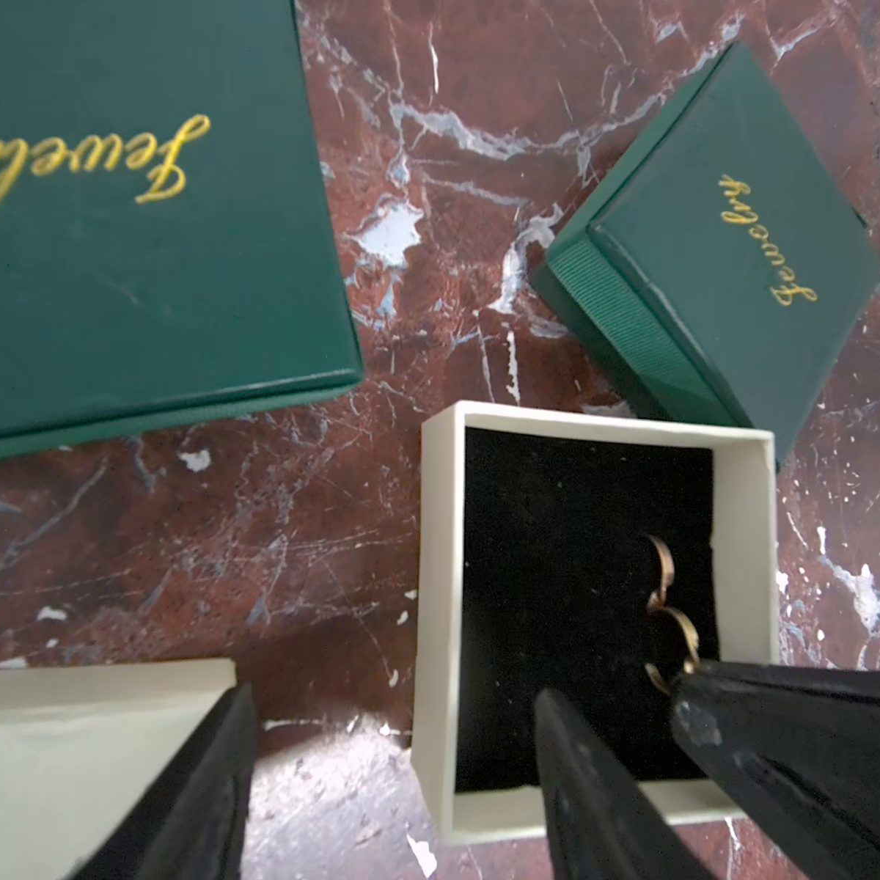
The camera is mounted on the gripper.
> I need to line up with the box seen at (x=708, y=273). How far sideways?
right: 8.2 cm
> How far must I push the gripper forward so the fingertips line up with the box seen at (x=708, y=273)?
7.2 cm
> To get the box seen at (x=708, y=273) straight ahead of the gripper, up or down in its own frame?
up
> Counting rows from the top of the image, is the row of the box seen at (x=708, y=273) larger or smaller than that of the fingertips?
smaller
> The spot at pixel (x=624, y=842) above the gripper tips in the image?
no
